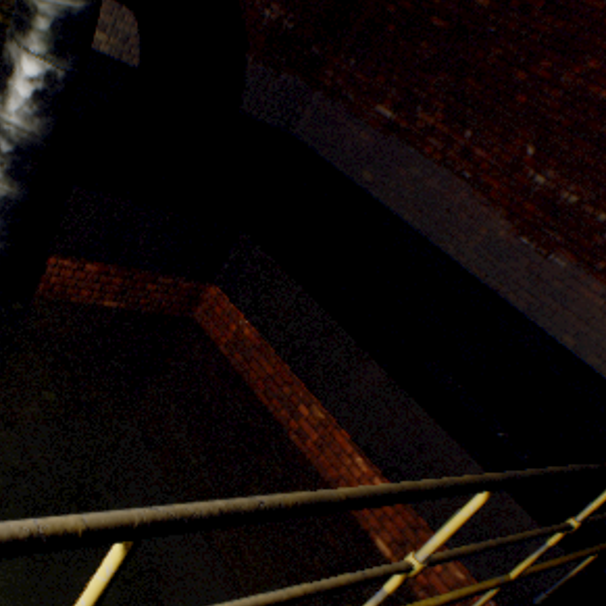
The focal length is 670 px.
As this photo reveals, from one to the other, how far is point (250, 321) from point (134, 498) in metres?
3.07

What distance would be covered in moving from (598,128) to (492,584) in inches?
240

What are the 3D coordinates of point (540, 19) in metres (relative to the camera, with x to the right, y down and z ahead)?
(2.41, -2.93, 8.50)

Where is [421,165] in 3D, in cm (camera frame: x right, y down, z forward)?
(135, -160, 913)

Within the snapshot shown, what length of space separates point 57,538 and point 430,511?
536cm

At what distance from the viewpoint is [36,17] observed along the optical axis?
4.72 metres

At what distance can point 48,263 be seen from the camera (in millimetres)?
6317

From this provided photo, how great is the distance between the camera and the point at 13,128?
16.3ft

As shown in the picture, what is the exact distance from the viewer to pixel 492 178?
8.53 meters

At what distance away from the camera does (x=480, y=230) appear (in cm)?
851

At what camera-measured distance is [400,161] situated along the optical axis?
30.6 feet

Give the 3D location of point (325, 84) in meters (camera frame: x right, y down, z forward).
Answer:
(0.20, -2.97, 10.29)

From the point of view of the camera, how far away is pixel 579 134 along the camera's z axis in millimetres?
8020

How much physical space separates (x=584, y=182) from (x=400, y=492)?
278 inches

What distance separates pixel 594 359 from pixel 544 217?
1.62 meters

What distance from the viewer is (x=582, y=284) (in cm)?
773

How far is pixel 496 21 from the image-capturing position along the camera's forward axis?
8816 millimetres
